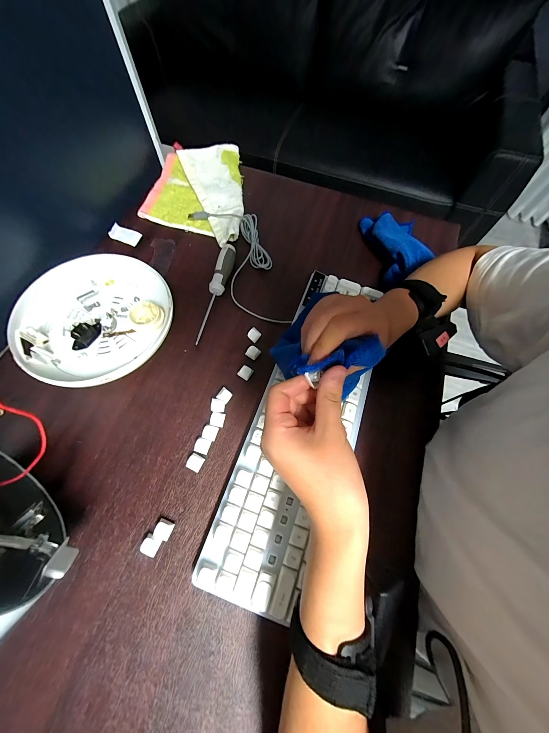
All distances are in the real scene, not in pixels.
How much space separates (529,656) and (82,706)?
0.362 metres

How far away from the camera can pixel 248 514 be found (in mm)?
274

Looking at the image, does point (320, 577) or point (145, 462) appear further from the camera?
point (145, 462)

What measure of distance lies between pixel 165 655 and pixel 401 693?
223 millimetres

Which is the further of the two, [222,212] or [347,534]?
[222,212]

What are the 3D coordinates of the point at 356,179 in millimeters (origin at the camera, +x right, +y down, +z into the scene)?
(361, -817, 1111)

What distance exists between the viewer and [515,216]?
65.15 inches

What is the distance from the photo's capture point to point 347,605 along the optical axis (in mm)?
170

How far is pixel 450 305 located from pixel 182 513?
0.434 m

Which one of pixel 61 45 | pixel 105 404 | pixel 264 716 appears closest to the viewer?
pixel 264 716

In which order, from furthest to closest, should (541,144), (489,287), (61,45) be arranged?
(541,144) → (61,45) → (489,287)

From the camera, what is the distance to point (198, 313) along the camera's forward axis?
397 mm

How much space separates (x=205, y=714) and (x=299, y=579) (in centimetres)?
13.7

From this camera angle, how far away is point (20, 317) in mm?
344

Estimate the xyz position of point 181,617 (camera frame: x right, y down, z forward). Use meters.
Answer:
(-0.094, 0.254, 0.256)

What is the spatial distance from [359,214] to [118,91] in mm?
457

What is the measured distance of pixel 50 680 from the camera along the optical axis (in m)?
0.237

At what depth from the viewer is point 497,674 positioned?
0.154m

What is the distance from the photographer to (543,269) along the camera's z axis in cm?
25.8

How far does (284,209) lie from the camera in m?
0.503

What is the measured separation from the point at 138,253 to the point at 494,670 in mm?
603

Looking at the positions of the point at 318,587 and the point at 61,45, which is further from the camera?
the point at 61,45

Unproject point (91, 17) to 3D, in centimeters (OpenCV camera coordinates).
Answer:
(-25.2, -47.9, 34.8)
